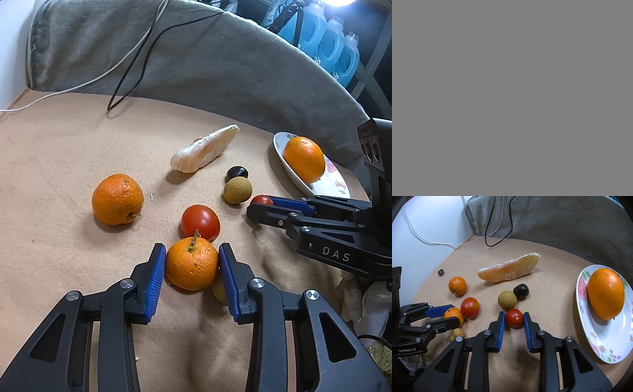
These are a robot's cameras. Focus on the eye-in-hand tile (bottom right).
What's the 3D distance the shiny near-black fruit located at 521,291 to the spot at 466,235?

15.7 in

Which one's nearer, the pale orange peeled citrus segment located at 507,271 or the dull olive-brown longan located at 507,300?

the dull olive-brown longan

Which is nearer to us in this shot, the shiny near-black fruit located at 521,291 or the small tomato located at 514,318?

the small tomato

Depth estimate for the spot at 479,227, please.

11.9 in

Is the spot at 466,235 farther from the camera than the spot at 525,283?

yes

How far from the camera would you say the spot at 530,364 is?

3.4 in

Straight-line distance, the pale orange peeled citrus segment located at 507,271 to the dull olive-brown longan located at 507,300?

2.3 in

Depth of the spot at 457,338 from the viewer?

2.5 in

